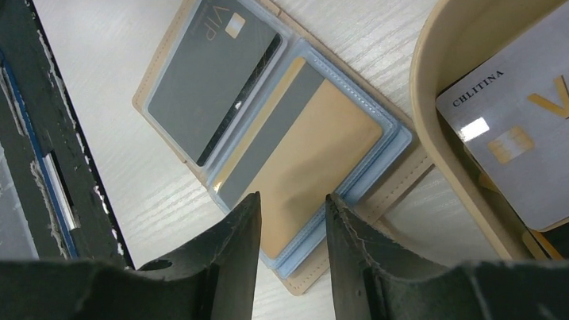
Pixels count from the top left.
Looking at the image, is the grey-white credit card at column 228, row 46 to the left or to the right of the gripper's fingertips? -> Left
Is the tan tray at column 497, row 1 a place that the grey-white credit card reaches by moving closer to the camera or farther from the camera? -> Closer
Hey, the gripper's getting a bit close to the tan tray at column 497, row 1 — which way should it scoot sideways to back off? -> Left
